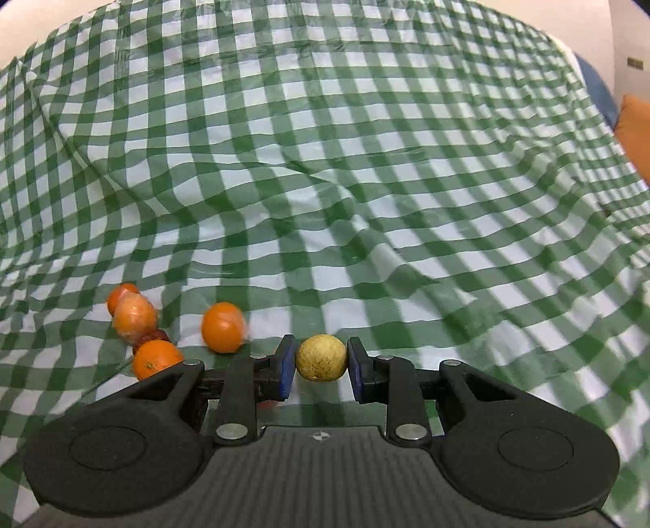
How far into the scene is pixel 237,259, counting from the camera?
304 millimeters from the camera.
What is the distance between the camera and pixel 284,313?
Looks like 236 millimeters.
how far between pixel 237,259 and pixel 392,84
Roughly 390 millimeters in a straight line.
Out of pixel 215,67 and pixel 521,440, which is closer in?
Pixel 521,440 is closest.
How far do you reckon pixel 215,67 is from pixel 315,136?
The distance is about 208 millimeters.
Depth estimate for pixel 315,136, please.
The depth is 407 millimeters.
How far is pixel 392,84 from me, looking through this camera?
It's 433 millimeters away.
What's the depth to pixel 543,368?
165 millimeters or so.
